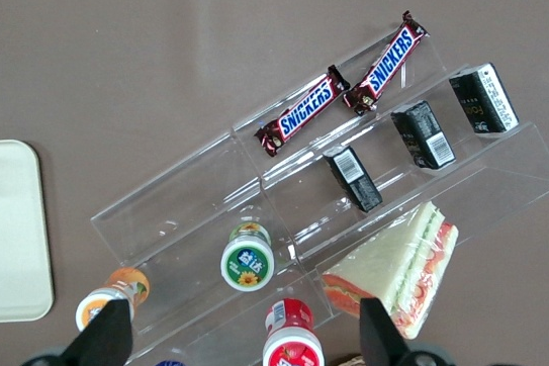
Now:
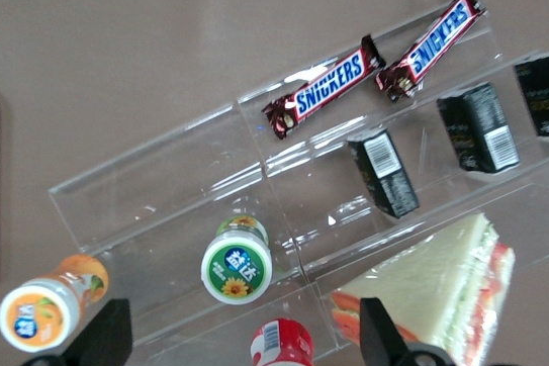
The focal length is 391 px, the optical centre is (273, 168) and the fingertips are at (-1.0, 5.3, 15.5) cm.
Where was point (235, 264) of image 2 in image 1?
[246, 261]
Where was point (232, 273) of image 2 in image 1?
[244, 268]
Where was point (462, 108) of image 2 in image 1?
[407, 121]
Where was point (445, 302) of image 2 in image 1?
[396, 272]
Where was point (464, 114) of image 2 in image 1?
[409, 126]
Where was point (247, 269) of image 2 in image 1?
[255, 264]
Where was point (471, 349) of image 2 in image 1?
[417, 302]
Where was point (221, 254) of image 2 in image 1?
[235, 255]
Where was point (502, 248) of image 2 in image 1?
[447, 226]
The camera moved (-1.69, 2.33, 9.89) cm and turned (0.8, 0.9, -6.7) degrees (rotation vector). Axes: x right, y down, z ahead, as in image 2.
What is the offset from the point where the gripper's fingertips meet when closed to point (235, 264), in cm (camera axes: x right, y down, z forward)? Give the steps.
In image 1: (246, 261)
Lens distortion: small
Corrected for the turn = (246, 261) rotated by (-0.8, -0.9, 6.7) degrees = (229, 263)
Shift in x = 229 - 235 = -6 px, too small to triangulate
Depth by eye ≈ 30.3 cm
Right of the camera = (x - centre x) * depth / focal length = (235 - 273) * 30.3 / 391 = -2.9 cm
Down from the camera = (y - centre y) * depth / focal length = (264 - 168) * 30.3 / 391 = 7.4 cm
Offset = (right, down, depth) - fingertips = (-2.9, 7.4, 30.3) - (-1.0, 5.3, 15.5) = (-1.9, 2.1, 14.8) cm
Between the fingers? no
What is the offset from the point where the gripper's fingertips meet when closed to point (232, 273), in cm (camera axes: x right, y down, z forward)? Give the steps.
In image 1: (244, 268)
Lens distortion: small
Corrected for the turn = (244, 268) rotated by (-0.8, -0.9, 6.7) degrees = (226, 270)
Shift in x = 226 - 232 = -6 px, too small to triangulate
Depth by eye ≈ 30.4 cm
Right of the camera = (x - centre x) * depth / focal length = (232 - 273) * 30.4 / 391 = -3.2 cm
Down from the camera = (y - centre y) * depth / focal length = (273 - 168) * 30.4 / 391 = 8.2 cm
Offset = (right, down, depth) - fingertips = (-3.2, 8.2, 30.4) - (-1.0, 5.3, 15.5) = (-2.2, 2.9, 14.9) cm
Between the fingers? no
